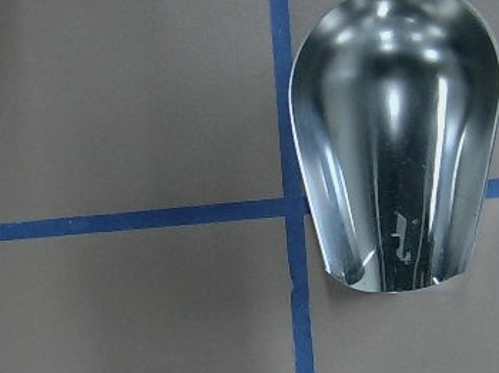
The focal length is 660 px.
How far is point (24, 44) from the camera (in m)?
0.378
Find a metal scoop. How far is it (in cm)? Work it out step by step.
Position in the image: (395, 144)
Edge pixels: (290, 104), (498, 104)
Apparent size = 498 − 290 = 208 px
True size ≈ 9.7 cm
Distance from the camera = focal length × true size / apparent size = 660 × 9.7 / 208 = 30.8 cm
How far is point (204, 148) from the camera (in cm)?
36.2
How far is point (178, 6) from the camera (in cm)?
36.5
